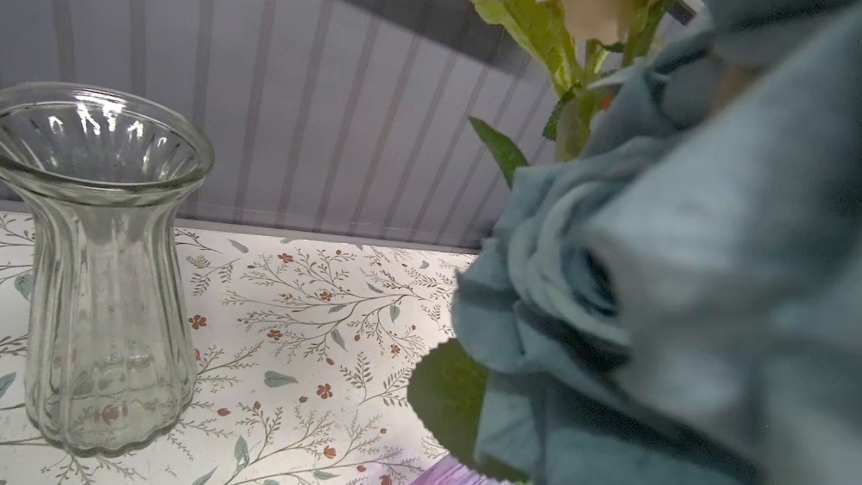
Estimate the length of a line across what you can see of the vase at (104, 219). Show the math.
True size ≈ 21.4 cm
Edge pixels: (71, 84), (157, 433)
Apparent size = √((157 − 71)² + (433 − 84)²) = 359 px
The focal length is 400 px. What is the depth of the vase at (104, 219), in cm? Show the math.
Depth = focal length × true size / apparent size = 400 × 21.4 / 359 = 23.8 cm
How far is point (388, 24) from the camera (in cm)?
46.3
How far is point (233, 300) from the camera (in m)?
0.43
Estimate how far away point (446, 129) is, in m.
0.58
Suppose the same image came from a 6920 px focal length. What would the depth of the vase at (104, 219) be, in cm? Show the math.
Depth = focal length × true size / apparent size = 6920 × 21.4 / 359 = 412.5 cm
